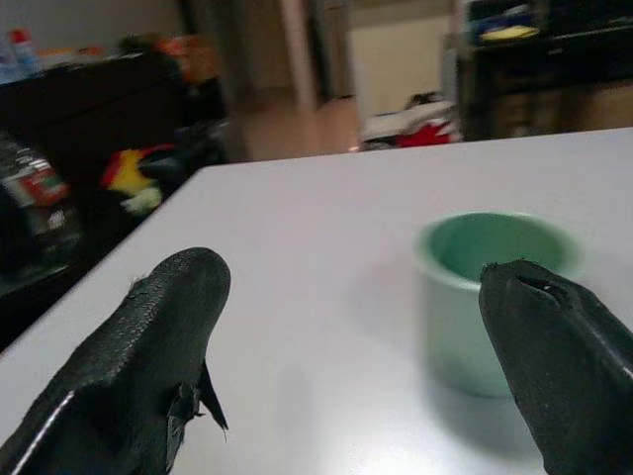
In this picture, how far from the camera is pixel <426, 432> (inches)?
8 in.

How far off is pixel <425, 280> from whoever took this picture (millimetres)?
209 mm.

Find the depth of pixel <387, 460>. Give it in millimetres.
188 mm.

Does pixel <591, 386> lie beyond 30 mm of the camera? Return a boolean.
True

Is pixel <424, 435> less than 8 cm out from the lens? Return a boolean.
False

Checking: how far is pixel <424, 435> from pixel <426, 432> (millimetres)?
2 mm.

